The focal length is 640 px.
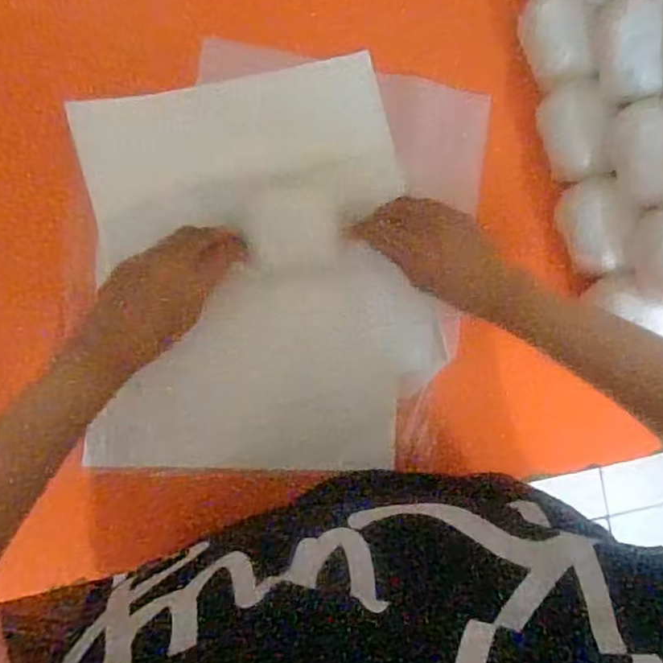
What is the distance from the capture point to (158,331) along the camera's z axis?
0.462 meters

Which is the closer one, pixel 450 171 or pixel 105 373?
pixel 105 373

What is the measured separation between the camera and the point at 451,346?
50.4 cm

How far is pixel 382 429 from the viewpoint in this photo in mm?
508

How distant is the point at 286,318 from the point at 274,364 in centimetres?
3.7

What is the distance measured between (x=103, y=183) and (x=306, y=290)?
0.542ft

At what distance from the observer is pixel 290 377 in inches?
19.76

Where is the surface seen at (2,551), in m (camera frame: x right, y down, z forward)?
(-0.184, 0.123, 0.383)

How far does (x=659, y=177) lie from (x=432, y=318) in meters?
0.195

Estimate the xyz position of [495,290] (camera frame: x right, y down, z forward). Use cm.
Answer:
(13.1, -3.3, 50.1)

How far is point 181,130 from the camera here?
46.7 cm

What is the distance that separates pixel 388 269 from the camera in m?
0.505

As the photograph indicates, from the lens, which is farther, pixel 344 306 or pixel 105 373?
pixel 344 306

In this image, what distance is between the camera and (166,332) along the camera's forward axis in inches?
18.29

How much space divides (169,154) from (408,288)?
20.3 cm

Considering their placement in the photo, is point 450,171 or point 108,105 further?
point 450,171

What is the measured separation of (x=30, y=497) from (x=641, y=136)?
1.555 ft

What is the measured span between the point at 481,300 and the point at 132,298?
0.259 metres

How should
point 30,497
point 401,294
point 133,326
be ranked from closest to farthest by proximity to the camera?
point 30,497 → point 133,326 → point 401,294

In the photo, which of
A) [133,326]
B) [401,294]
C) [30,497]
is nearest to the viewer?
[30,497]

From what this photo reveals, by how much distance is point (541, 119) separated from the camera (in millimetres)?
507

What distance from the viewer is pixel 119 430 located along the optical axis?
1.451 ft

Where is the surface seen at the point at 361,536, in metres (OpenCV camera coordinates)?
(0.014, 0.088, 0.279)
